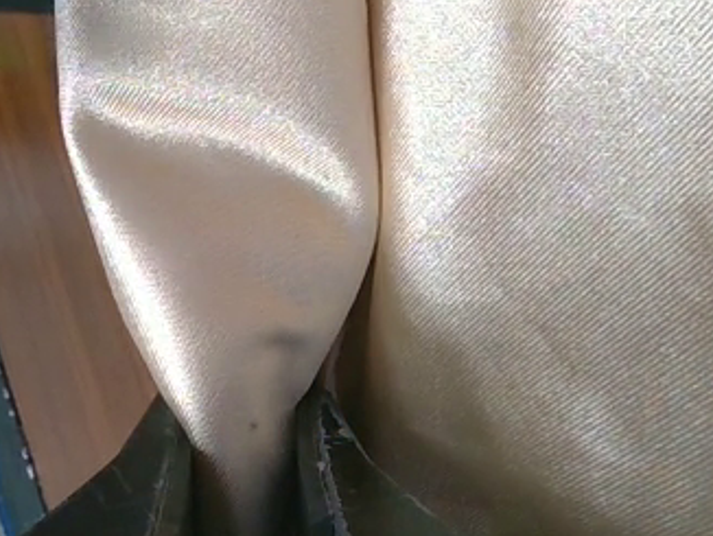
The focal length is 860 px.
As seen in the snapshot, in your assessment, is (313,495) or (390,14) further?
(390,14)

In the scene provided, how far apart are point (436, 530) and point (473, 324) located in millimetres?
39

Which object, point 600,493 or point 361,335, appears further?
point 361,335

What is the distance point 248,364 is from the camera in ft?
0.377

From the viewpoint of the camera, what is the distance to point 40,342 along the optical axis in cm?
29.1

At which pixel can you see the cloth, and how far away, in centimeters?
[595, 156], 9.9 centimeters

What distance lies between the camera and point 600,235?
0.101 meters

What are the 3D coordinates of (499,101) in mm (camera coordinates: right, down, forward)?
(17, -20, 107)

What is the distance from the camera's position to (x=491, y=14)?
10.6 centimetres

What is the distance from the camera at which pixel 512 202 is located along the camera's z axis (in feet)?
0.357

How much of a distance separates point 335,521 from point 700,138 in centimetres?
5.3

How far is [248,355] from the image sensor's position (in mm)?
115

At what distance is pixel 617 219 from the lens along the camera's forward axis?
99mm

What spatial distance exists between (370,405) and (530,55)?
5.9cm

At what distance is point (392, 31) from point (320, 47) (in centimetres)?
1.1

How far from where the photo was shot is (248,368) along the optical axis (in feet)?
0.377

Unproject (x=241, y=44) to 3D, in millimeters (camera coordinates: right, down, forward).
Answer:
(-15, -29, 113)
